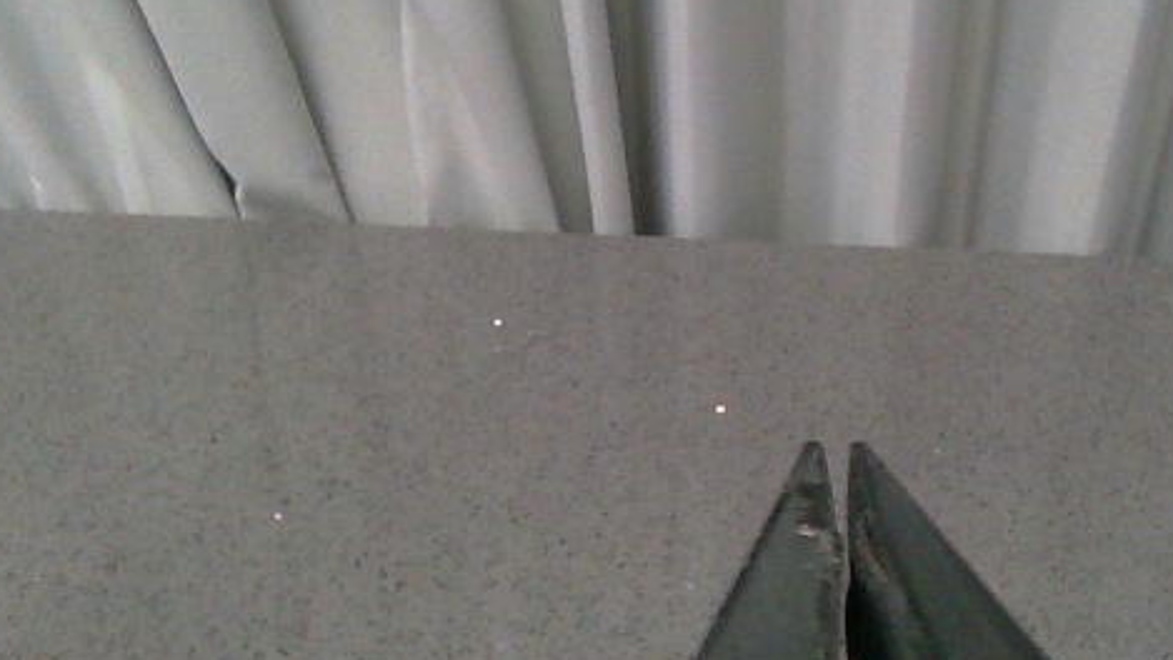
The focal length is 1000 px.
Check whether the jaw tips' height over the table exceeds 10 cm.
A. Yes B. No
A. Yes
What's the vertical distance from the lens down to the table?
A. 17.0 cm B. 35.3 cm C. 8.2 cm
B. 35.3 cm
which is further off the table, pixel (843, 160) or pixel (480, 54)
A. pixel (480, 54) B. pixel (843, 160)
A. pixel (480, 54)
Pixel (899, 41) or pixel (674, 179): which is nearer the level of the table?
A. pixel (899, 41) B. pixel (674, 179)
B. pixel (674, 179)
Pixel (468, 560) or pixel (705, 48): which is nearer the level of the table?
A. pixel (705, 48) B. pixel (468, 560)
B. pixel (468, 560)
